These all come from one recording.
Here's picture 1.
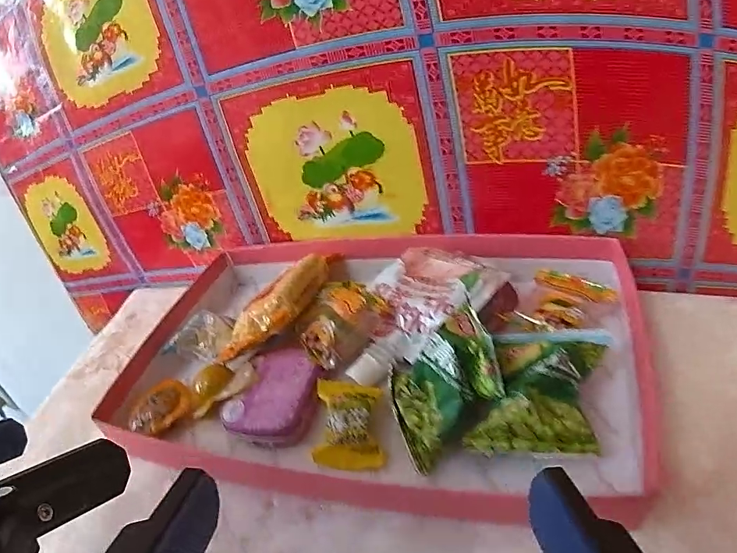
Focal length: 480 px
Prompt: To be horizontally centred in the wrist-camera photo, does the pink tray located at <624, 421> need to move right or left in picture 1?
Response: left

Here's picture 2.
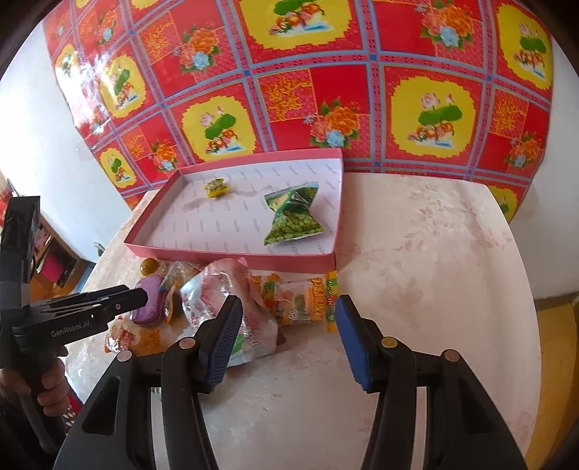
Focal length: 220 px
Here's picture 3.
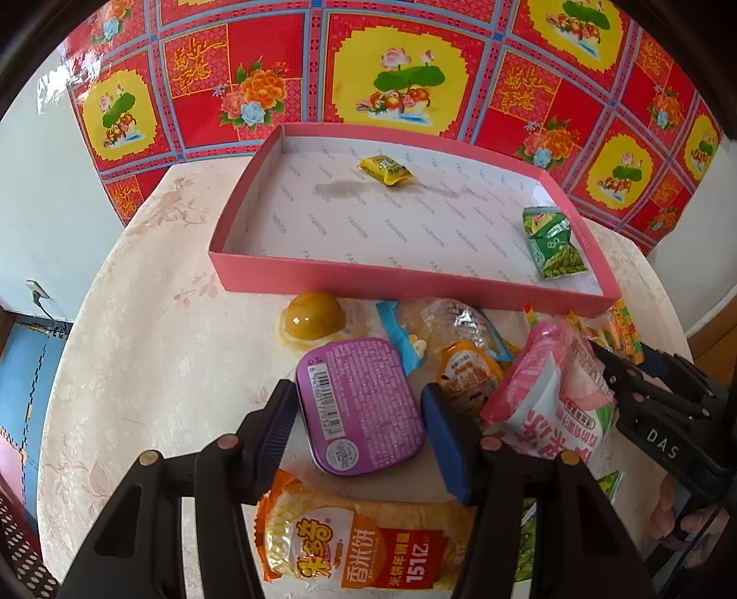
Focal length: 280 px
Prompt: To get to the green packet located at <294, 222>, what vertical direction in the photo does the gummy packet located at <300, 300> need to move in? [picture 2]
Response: up

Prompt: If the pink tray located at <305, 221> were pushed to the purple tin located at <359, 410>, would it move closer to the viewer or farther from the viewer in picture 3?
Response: closer

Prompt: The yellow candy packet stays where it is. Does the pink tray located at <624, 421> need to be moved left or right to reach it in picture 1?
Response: left

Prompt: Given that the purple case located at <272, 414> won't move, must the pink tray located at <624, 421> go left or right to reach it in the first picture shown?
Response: left

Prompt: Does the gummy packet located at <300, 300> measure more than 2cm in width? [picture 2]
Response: yes

